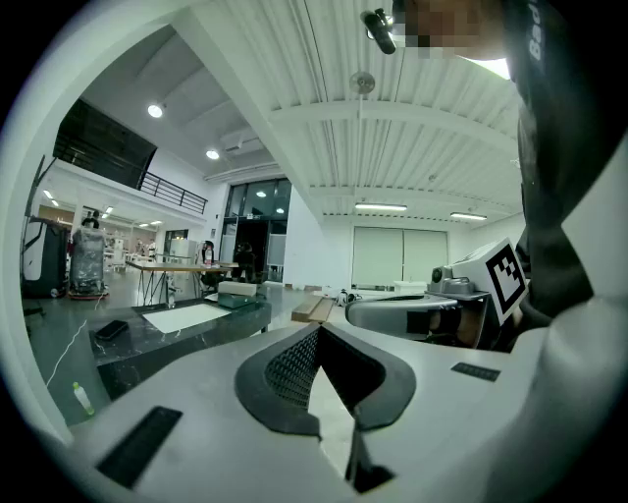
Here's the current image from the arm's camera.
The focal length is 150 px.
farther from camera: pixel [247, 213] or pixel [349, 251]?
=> pixel [247, 213]
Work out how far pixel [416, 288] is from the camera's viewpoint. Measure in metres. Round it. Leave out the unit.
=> 4.0
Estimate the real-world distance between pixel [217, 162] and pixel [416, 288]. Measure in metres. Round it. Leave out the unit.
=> 9.8
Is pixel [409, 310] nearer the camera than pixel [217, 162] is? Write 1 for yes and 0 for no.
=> 1
